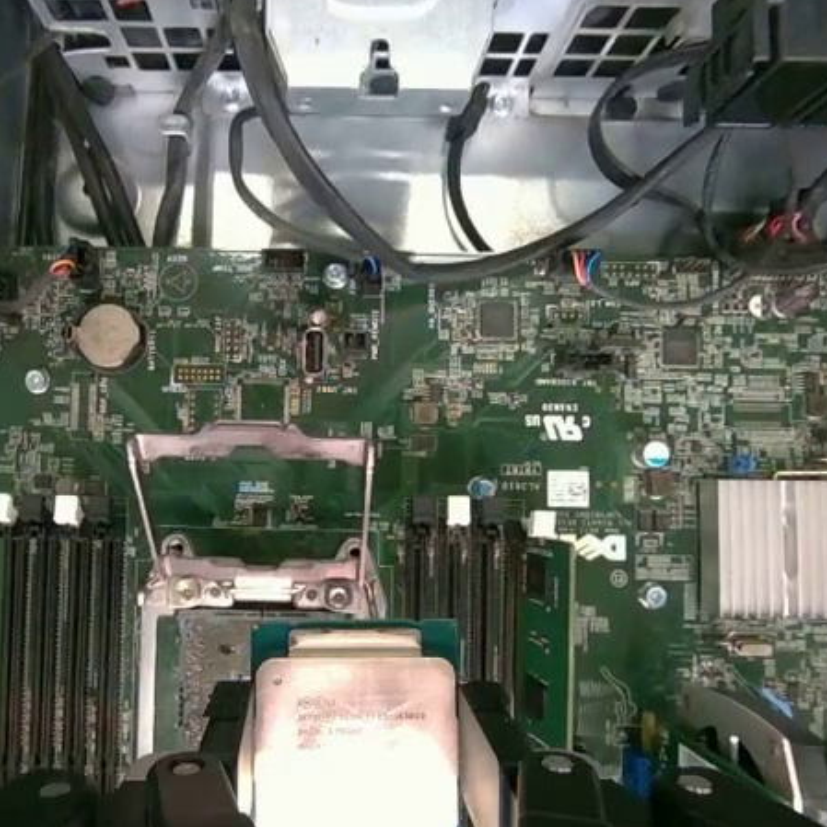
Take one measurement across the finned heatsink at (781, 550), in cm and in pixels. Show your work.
Actual span ~ 4.1 cm
Edge pixels: (781, 479), (781, 619)
Span in pixels = 619 - 479 = 140 px
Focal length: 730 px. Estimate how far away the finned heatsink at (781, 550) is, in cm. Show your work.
Depth = focal length * actual span / span in pixels = 730 * 4.1 / 140 = 21.4 cm
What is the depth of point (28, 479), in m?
0.23
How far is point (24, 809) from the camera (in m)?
0.10
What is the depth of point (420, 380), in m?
0.23
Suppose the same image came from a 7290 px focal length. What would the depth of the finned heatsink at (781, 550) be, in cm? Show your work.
Depth = focal length * actual span / span in pixels = 7290 * 4.1 / 140 = 213.5 cm
